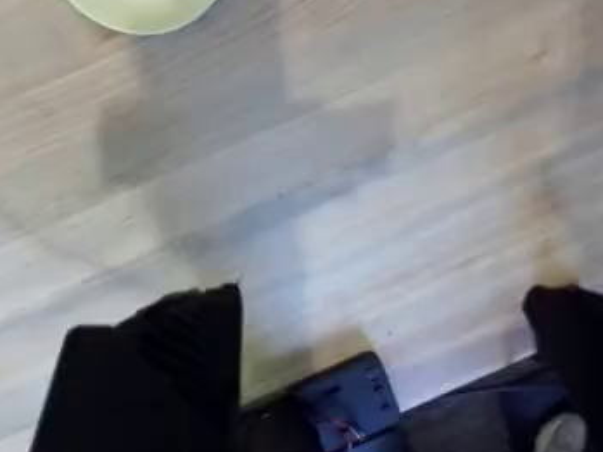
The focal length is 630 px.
The range from the camera to point (16, 328) is 42.9 centimetres.
The range from the camera to point (128, 25) is 37.9 centimetres.
The range from the camera to point (254, 235) is 45.0 centimetres.
